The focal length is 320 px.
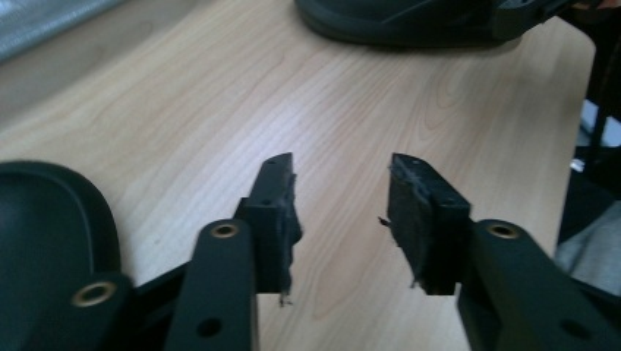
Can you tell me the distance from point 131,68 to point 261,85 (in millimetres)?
90

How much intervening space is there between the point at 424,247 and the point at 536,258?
0.96 inches

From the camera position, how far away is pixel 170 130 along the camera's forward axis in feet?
0.675

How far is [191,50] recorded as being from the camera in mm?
240

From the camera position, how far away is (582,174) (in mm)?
297

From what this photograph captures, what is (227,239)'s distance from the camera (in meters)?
0.071

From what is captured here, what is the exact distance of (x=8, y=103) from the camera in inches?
7.43

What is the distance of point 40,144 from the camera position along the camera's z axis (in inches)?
7.19

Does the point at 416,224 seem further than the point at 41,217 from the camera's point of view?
No

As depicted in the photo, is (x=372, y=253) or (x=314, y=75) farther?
(x=314, y=75)

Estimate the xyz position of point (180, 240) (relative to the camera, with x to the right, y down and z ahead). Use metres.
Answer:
(-0.073, 0.036, 0.177)

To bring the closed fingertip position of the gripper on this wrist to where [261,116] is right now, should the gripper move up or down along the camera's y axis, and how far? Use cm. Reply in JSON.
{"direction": "up", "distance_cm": 4.4}

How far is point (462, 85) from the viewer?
297 mm

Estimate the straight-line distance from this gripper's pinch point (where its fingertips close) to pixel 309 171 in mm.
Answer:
106

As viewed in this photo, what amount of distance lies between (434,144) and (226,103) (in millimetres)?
164

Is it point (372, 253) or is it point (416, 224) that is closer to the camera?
point (416, 224)

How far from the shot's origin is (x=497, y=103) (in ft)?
0.977

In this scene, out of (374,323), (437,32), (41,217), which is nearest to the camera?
(41,217)

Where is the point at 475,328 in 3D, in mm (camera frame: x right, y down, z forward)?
(36, 33, 69)

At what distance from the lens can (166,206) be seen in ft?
0.601

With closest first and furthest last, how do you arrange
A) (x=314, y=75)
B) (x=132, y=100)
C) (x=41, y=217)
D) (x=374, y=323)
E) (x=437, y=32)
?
(x=41, y=217) → (x=374, y=323) → (x=132, y=100) → (x=314, y=75) → (x=437, y=32)

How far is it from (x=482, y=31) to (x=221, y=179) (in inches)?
11.10

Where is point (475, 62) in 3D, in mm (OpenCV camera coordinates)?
(166, -114, 318)

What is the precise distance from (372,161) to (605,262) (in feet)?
0.640

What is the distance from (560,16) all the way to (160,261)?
20.66 inches

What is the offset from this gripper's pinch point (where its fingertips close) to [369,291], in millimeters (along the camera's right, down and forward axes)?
(25, 68, 78)

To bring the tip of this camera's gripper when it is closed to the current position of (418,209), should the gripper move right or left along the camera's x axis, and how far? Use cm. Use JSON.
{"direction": "right", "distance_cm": 1.9}
